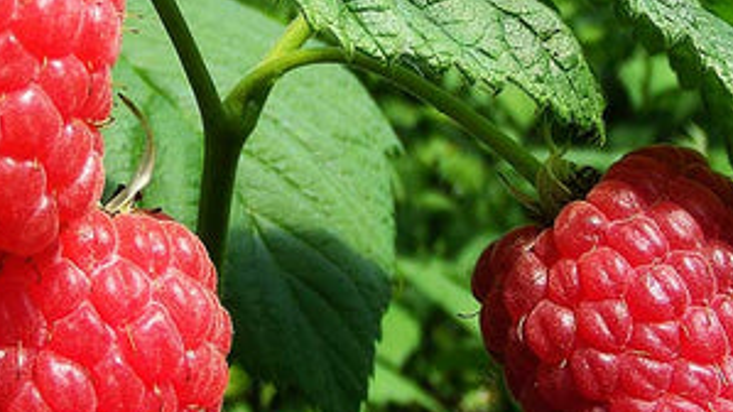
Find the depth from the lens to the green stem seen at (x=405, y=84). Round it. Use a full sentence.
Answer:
The camera is separated from the green stem seen at (x=405, y=84) by 20 centimetres.
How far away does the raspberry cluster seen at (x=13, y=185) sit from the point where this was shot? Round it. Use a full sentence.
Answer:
Looking through the camera, the raspberry cluster seen at (x=13, y=185) is about 16 centimetres away.
